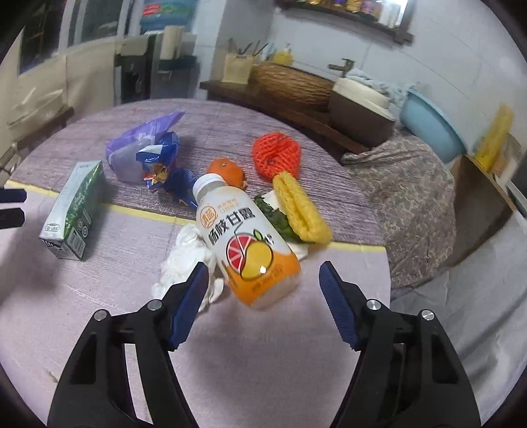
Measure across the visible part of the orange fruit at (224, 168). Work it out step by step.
Actual size ~ 5.7 cm
Endpoints: (211, 161), (246, 181)
Apparent size = sqrt((246 - 211)**2 + (181 - 161)**2) = 40 px
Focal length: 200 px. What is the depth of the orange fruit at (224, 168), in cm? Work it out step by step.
Depth = focal length * actual size / apparent size = 200 * 5.7 / 40 = 28.5 cm
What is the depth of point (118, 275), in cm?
15.8
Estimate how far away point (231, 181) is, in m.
0.27
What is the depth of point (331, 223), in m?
0.28
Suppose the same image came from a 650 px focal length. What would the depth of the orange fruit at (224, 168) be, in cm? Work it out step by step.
Depth = focal length * actual size / apparent size = 650 * 5.7 / 40 = 92.6 cm
